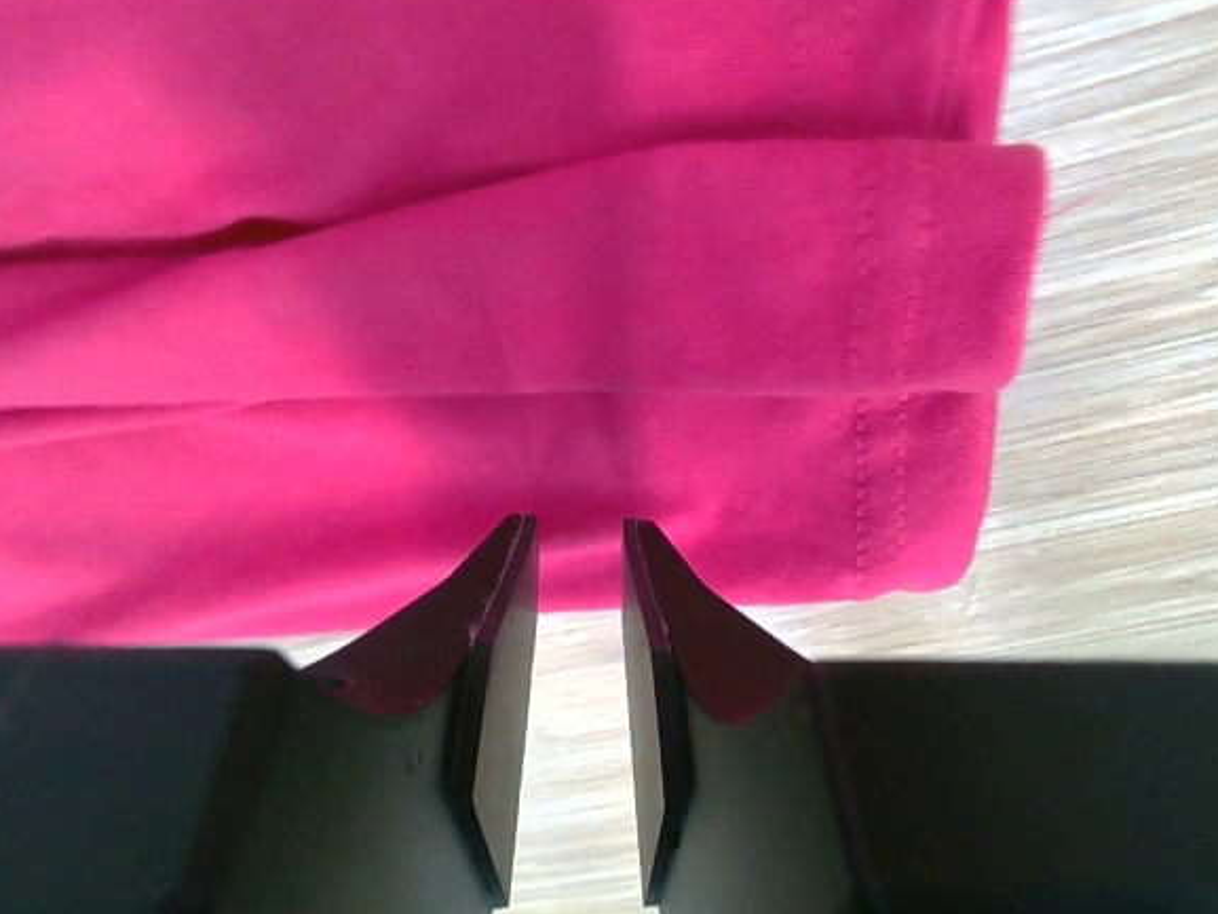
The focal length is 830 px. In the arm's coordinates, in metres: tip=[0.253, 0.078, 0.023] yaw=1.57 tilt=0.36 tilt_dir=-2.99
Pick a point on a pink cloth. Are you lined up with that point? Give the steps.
Pink cloth: pixel (336, 254)
Spot straight below the gripper: (577, 520)
Error right in the picture: about -0.034 m
Error up in the picture: about 0.053 m
Picture right, in the arm's axes = (cos(yaw), sin(yaw)) = (cos(1.57), sin(1.57)) = (0.001, 1.000)
Picture up, in the arm's axes = (-sin(yaw), cos(yaw)) = (-1.000, 0.001)
Move = error right * picture right + error up * picture up = -0.034 * (0.001, 1.000) + 0.053 * (-1.000, 0.001) = (-0.053, -0.034) m
Goal = tip + move = (0.253, 0.078) + (-0.053, -0.034) = (0.200, 0.044) m
Distance to move = sqrt((-0.053)^2 + (-0.034)^2) = 0.063 m
Lined up (within 0.02 m)? 0.063 >= 0.02, so no
